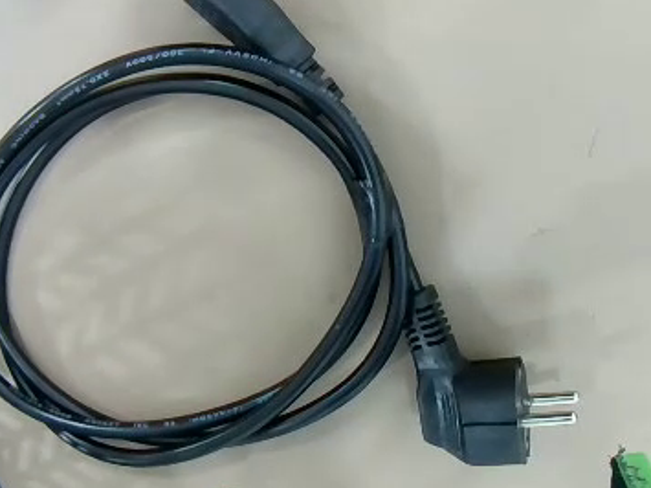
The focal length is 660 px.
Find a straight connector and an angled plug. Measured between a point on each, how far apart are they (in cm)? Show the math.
Straight connector: pixel (244, 4), depth: about 18.2 cm
Angled plug: pixel (477, 402), depth: about 21.1 cm
Difference in the image plane: about 14.1 cm
Depth difference = 21.1 - 18.2 = 2.9 cm
Total distance = sqrt(difference in the image plane^2 + depth difference^2) = sqrt(14.1^2 + 2.9^2) = 14.4 cm
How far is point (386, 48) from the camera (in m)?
0.21
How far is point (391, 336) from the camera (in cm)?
21.5
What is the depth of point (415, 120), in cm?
21.6
